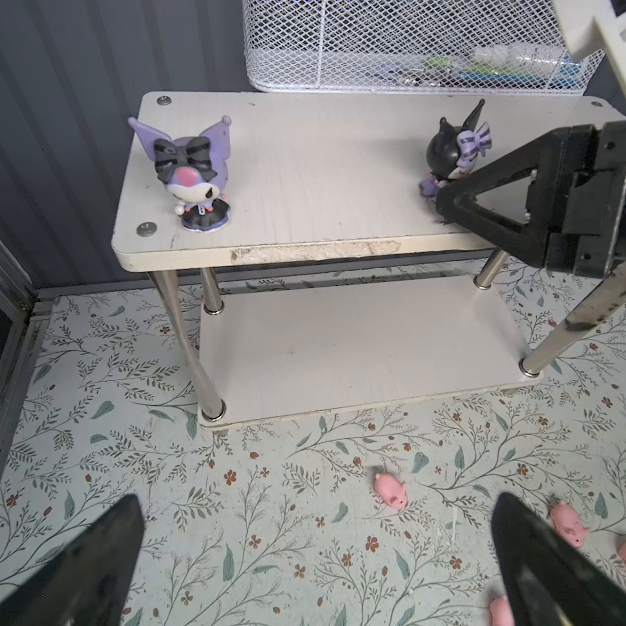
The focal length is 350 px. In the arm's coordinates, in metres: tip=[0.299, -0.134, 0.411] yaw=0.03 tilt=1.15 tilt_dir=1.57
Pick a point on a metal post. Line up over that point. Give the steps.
Metal post: pixel (165, 279)
Going straight down, the gripper lands at: (291, 595)
Offset right in the image ≈ -0.098 m
Offset up in the image ≈ 0.152 m
Image right, in the arm's axes = (cos(yaw), sin(yaw)) = (cos(0.03), sin(0.03)) = (1.000, 0.030)
Image up, in the arm's axes = (-sin(yaw), cos(yaw)) = (-0.030, 1.000)
Move = offset right × image right + offset up × image up = -0.098 × (1.000, 0.030) + 0.152 × (-0.030, 1.000) = (-0.103, 0.149) m
New position = tip + move = (0.299, -0.134) + (-0.103, 0.149) = (0.196, 0.015) m
Length of the move = √((-0.103)² + 0.149²) = 0.181 m
Lined up to begin with (within 0.02 m)? 0.181 ≥ 0.02, so no
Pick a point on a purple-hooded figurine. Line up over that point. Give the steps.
Purple-hooded figurine: pixel (192, 170)
Going straight down, the gripper lands at: (291, 595)
Offset right in the image ≈ -0.064 m
Offset up in the image ≈ 0.154 m
Image right, in the arm's axes = (cos(yaw), sin(yaw)) = (cos(0.03), sin(0.03)) = (1.000, 0.030)
Image up, in the arm's axes = (-sin(yaw), cos(yaw)) = (-0.030, 1.000)
Move = offset right × image right + offset up × image up = -0.064 × (1.000, 0.030) + 0.154 × (-0.030, 1.000) = (-0.069, 0.152) m
New position = tip + move = (0.299, -0.134) + (-0.069, 0.152) = (0.230, 0.018) m
Length of the move = √((-0.069)² + 0.152²) = 0.167 m
Lined up to begin with (within 0.02 m)? 0.167 ≥ 0.02, so no
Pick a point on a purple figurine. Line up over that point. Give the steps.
Purple figurine: pixel (460, 144)
Going straight down, the gripper lands at: (291, 595)
Offset right in the image ≈ 0.099 m
Offset up in the image ≈ 0.207 m
Image right, in the arm's axes = (cos(yaw), sin(yaw)) = (cos(0.03), sin(0.03)) = (1.000, 0.030)
Image up, in the arm's axes = (-sin(yaw), cos(yaw)) = (-0.030, 1.000)
Move = offset right × image right + offset up × image up = 0.099 × (1.000, 0.030) + 0.207 × (-0.030, 1.000) = (0.093, 0.210) m
New position = tip + move = (0.299, -0.134) + (0.093, 0.210) = (0.392, 0.076) m
Length of the move = √(0.093² + 0.210²) = 0.230 m
Lined up to begin with (within 0.02 m)? 0.230 ≥ 0.02, so no
